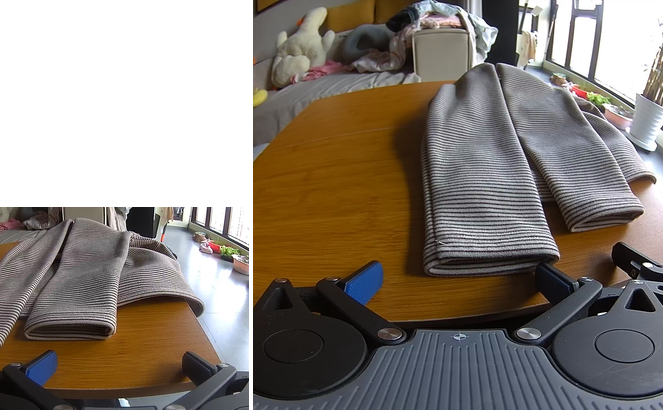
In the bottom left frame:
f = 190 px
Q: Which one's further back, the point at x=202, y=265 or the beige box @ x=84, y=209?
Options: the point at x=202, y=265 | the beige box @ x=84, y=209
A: the point at x=202, y=265
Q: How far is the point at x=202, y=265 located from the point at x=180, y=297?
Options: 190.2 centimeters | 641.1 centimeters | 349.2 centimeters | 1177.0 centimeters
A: 190.2 centimeters
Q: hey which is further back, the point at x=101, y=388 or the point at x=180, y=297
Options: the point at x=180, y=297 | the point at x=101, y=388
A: the point at x=180, y=297
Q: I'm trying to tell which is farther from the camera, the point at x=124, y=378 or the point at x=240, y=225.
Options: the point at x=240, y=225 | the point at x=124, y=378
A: the point at x=240, y=225
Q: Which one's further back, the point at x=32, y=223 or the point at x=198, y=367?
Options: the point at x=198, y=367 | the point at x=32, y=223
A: the point at x=32, y=223
